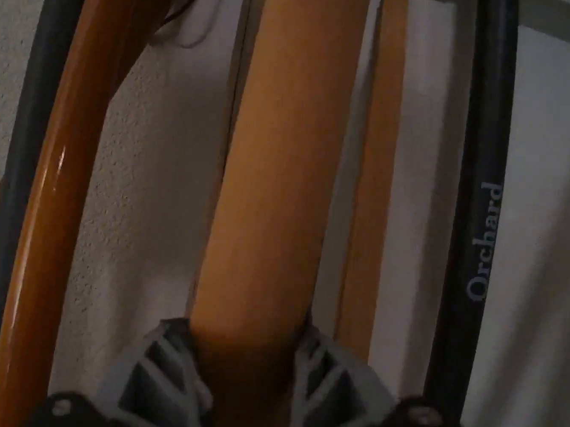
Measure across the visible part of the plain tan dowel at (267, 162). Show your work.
Physical size ≈ 2.8 cm
Edges: (228, 154), (336, 176)
Size in pixels = √((336 − 228)² + (176 − 154)²) = 110 px
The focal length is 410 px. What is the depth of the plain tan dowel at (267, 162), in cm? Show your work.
Distance = focal length × physical size / size in pixels = 410 × 2.8 / 110 = 10.4 cm
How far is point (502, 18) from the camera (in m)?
0.250
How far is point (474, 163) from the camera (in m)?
0.256
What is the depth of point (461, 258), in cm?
25.7
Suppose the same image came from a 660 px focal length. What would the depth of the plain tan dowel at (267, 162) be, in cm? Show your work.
Distance = focal length × physical size / size in pixels = 660 × 2.8 / 110 = 16.8 cm
